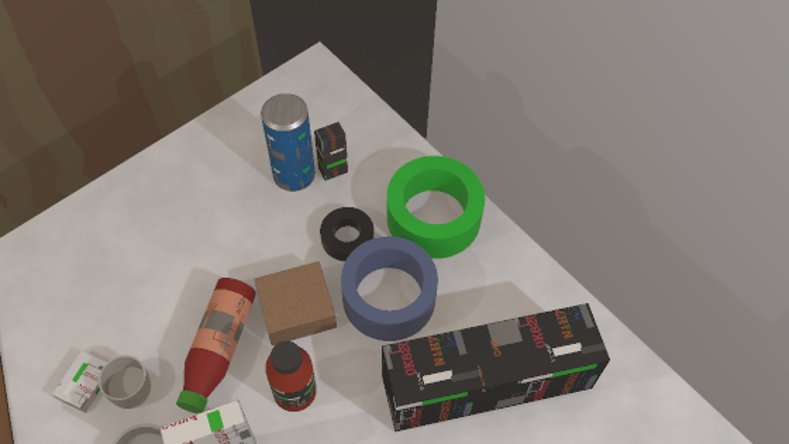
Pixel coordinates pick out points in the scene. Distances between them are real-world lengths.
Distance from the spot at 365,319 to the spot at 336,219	5.8 inches
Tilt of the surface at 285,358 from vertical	90°
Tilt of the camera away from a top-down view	30°
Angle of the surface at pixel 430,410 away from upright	0°
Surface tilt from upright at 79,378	90°
